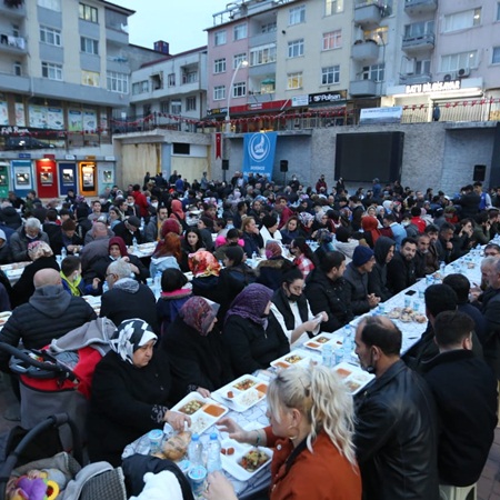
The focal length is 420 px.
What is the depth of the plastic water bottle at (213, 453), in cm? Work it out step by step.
Edge pixels: (212, 429), (214, 472)
Real span ≈ 28.7 cm
Span in the image = √((214 − 212)² + (472 − 429)²) = 43 px
Depth = focal length × real span ÷ span in the image = 420 × 28.7 ÷ 43 = 280.3 cm
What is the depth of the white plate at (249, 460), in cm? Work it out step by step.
Edge pixels: (220, 459), (271, 459)
Real span ≈ 34.5 cm
Span in the image = 271 − 220 = 51 px
Depth = focal length × real span ÷ span in the image = 420 × 34.5 ÷ 51 = 284.1 cm
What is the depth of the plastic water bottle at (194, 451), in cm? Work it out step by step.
Edge pixels: (195, 433), (195, 464)
Real span ≈ 21.0 cm
Span in the image = 464 − 433 = 31 px
Depth = focal length × real span ÷ span in the image = 420 × 21.0 ÷ 31 = 284.5 cm
